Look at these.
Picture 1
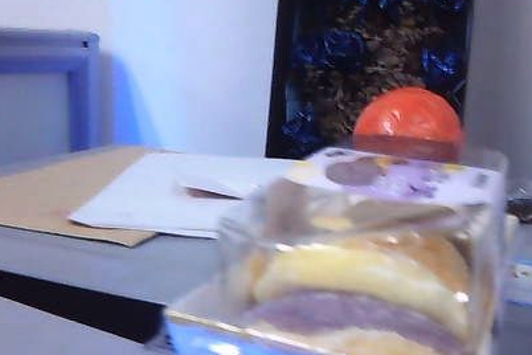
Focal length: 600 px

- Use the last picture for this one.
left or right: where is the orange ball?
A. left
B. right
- B
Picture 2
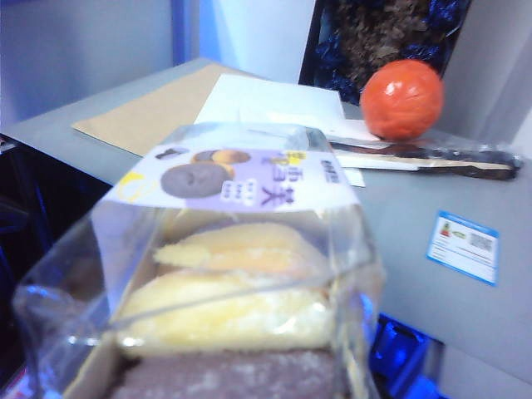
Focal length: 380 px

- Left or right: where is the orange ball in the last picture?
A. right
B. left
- A
